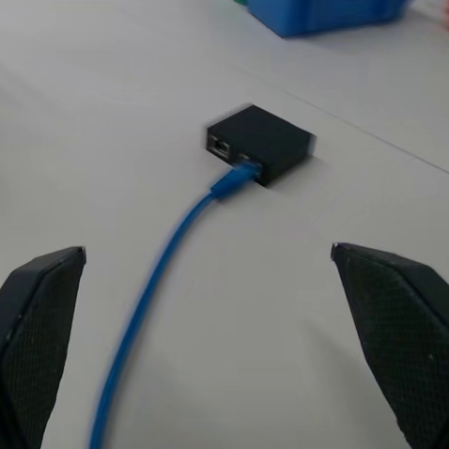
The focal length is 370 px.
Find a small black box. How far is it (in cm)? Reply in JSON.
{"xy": [253, 134], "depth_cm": 23.6}
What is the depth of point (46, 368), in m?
0.072
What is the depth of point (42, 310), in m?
0.070
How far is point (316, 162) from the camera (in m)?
0.245
